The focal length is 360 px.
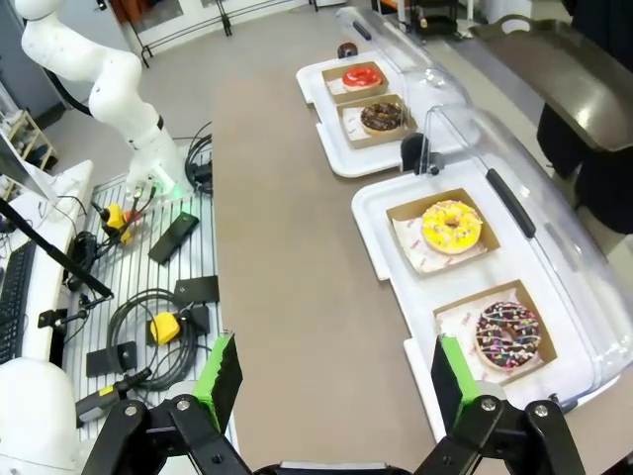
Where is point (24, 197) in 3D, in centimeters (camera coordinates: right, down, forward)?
(-113.1, -18.7, 104.7)

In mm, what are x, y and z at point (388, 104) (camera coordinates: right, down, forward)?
(152, -302, 718)

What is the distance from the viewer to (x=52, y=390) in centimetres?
29.7

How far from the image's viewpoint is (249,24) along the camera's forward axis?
3536 mm

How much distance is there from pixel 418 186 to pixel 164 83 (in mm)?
3297

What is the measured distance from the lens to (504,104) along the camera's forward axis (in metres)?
2.051

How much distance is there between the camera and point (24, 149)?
88.13 inches

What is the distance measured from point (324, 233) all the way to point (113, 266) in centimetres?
62.0

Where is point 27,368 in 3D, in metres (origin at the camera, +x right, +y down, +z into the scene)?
(-0.323, 0.137, 0.288)

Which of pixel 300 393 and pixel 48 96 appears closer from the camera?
pixel 300 393

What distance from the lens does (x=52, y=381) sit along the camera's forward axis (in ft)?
0.992

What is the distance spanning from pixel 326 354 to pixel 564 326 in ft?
1.167

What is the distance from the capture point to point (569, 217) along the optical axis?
36.6 centimetres

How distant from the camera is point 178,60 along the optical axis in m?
3.321

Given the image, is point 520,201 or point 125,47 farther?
point 125,47

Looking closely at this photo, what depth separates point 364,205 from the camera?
0.598m

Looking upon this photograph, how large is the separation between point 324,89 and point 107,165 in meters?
2.312

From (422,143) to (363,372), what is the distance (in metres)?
0.366

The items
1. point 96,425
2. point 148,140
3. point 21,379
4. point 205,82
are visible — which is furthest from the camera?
point 205,82

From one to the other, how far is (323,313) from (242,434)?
0.702 feet

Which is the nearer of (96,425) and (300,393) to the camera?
(300,393)

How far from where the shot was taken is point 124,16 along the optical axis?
3.046 meters

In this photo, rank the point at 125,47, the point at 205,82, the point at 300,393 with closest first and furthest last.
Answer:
the point at 300,393 → the point at 205,82 → the point at 125,47
